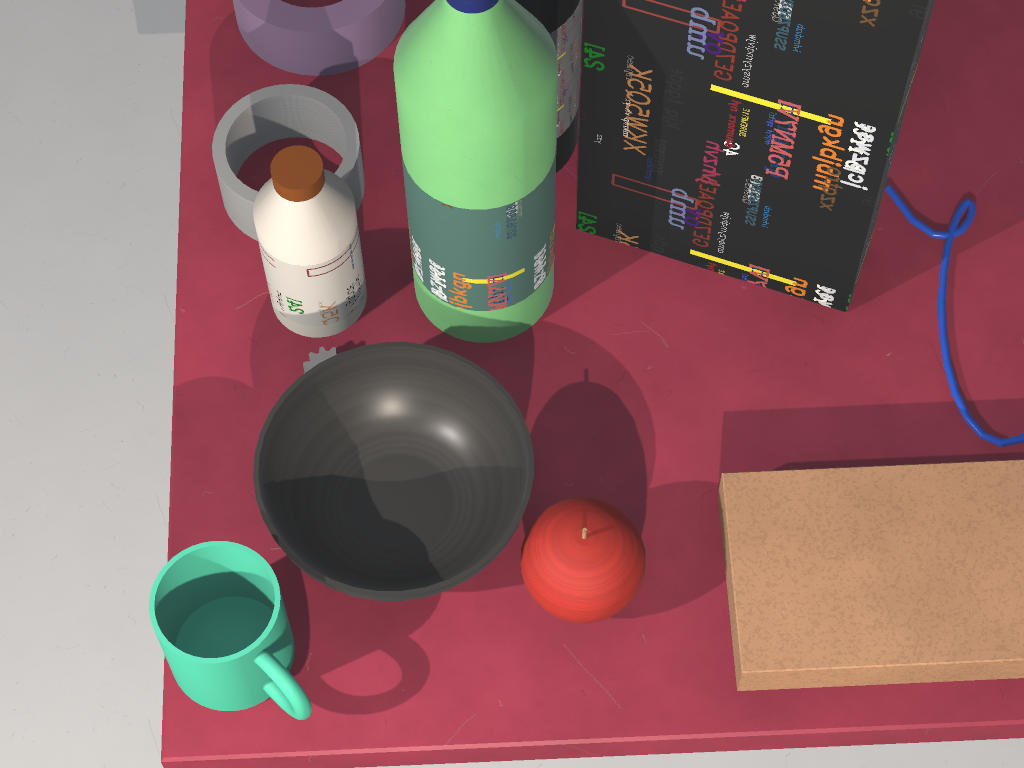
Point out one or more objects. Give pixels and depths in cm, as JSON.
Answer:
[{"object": "mug", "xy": [222, 621], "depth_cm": 125.6}, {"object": "bottle", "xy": [310, 245], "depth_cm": 125.4}]

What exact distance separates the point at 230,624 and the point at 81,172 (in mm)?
1243

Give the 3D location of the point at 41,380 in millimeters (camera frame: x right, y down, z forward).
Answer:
(-495, -4, 2278)

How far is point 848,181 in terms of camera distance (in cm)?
122.9

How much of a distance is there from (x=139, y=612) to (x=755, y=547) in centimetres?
105.4

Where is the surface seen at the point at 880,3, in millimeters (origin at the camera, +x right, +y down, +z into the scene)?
(185, -191, 1086)

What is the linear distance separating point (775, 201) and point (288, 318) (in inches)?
12.08

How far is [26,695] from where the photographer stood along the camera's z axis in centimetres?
211.7

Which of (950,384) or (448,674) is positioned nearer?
(448,674)

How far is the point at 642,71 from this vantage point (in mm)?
1208

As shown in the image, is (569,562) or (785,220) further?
(785,220)

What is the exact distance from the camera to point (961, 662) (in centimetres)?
121.2

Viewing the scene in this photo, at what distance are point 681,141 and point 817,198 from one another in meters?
0.086

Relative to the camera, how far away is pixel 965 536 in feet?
4.090

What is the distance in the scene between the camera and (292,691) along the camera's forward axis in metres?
1.173

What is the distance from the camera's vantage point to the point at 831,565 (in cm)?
123.9

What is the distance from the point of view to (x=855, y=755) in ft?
6.832
